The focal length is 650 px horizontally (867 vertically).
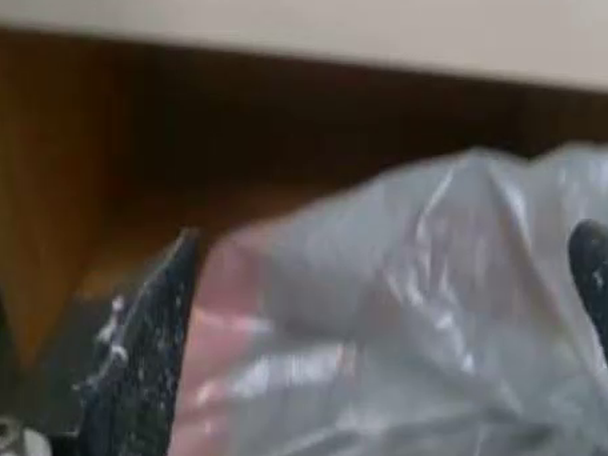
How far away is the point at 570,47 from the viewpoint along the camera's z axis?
307 millimetres

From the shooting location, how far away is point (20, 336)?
1.453 ft

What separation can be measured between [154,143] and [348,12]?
352mm

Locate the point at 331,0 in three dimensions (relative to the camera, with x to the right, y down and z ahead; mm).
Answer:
(14, -82, 312)

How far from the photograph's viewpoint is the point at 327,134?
0.648 m

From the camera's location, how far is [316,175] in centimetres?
61.0

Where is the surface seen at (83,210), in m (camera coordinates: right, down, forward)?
(-0.168, -0.010, 0.504)

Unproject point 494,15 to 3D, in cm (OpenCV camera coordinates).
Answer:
(9.2, -7.7, 30.4)

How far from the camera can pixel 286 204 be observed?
1.913 ft

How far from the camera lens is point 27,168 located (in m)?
0.421

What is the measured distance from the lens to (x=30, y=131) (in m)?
0.420

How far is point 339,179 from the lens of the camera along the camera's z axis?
60.6 cm

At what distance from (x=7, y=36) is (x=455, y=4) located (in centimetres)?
25.9

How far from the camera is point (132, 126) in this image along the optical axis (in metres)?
0.589
